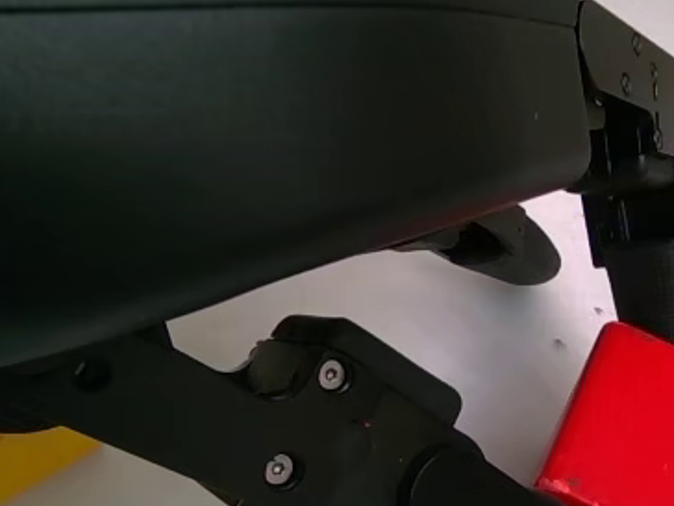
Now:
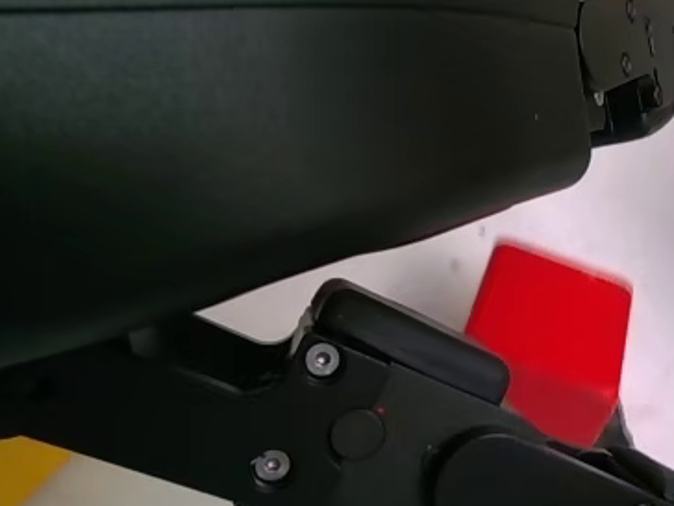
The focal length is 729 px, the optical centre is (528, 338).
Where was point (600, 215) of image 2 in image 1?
out of view
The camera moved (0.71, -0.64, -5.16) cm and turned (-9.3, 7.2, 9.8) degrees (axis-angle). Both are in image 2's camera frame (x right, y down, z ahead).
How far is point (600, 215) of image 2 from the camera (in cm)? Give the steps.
Same point in image 1: out of view, so can't triangulate
Depth by eye ≈ 31.0 cm
